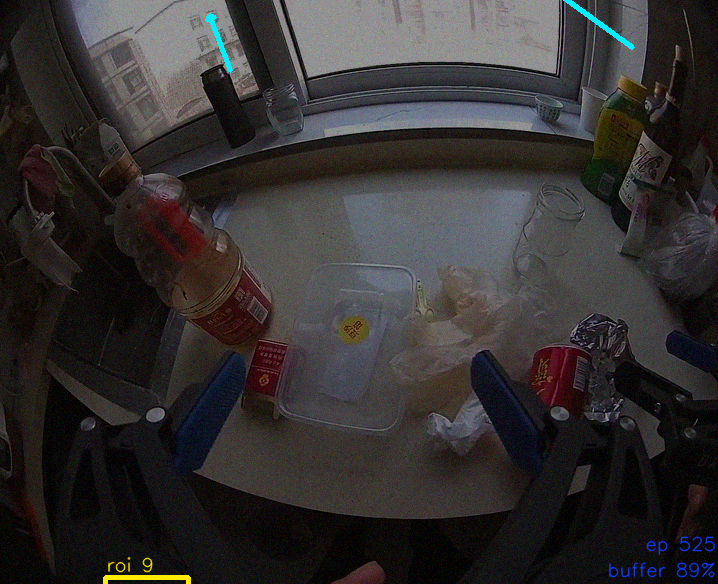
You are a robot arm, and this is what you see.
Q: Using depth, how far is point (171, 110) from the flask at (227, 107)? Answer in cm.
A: 29.5
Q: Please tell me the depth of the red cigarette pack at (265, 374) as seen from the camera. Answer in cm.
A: 27.2
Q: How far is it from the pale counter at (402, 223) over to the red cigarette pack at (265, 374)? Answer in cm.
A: 26.4
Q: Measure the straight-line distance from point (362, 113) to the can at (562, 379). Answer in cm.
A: 52.7
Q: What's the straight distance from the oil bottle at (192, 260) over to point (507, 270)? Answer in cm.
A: 34.5
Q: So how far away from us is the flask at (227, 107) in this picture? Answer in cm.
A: 42.1
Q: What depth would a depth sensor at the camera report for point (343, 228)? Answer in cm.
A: 39.9
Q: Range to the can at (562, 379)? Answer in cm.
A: 18.4
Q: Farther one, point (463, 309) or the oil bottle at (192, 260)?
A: point (463, 309)
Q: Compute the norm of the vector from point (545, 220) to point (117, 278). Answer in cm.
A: 113.4
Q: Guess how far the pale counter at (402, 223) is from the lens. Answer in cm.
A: 38.3
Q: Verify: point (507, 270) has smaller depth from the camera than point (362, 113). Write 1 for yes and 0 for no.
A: 1
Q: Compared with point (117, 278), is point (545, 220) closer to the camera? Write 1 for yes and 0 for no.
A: 1
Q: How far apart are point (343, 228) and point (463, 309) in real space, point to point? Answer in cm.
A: 21.1
